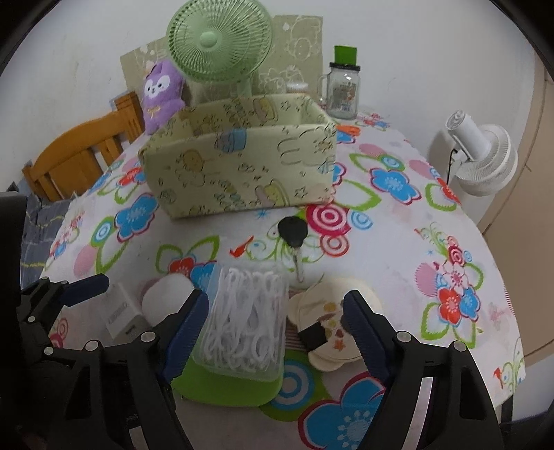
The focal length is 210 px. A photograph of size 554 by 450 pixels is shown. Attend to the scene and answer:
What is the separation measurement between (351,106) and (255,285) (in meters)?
0.46

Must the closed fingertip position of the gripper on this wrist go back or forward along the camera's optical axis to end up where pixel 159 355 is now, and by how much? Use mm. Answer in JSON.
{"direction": "back", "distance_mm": 66}

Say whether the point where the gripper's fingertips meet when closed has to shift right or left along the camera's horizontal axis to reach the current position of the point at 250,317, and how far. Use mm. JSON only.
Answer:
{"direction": "left", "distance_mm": 18}

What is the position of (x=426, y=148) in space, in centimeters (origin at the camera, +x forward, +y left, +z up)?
(61.4, -57.7, 33.8)

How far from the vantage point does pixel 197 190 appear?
0.692 ft

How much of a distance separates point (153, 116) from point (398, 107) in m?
0.74

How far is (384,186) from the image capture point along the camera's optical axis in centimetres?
26.7

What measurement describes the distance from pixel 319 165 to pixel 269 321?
0.15m

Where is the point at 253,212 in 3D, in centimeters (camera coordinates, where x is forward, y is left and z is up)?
(24.5, 2.5, 2.9)

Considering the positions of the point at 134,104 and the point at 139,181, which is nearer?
the point at 139,181

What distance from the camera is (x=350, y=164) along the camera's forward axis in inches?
11.94

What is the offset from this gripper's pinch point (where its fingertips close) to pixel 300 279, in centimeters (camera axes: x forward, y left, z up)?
(5.9, -2.2, -0.2)

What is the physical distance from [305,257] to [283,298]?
0.193 feet

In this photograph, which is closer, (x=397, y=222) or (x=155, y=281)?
(x=155, y=281)

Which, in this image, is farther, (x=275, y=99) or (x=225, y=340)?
(x=275, y=99)

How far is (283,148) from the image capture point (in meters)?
0.18

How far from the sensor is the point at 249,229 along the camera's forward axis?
229 mm

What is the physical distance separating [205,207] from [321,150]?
0.458ft

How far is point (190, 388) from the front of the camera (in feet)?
0.40

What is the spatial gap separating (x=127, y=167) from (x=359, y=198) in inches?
18.23

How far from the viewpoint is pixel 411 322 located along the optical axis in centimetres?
14.9

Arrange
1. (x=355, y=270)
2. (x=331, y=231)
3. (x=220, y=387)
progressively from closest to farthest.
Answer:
1. (x=220, y=387)
2. (x=355, y=270)
3. (x=331, y=231)

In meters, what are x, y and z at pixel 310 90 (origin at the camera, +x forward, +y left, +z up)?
(0.504, -0.101, 0.424)

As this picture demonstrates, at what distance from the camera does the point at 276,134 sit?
170 millimetres

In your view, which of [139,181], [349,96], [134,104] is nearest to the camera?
[139,181]

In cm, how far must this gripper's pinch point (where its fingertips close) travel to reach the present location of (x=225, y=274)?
5.8

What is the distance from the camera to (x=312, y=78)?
47.5cm
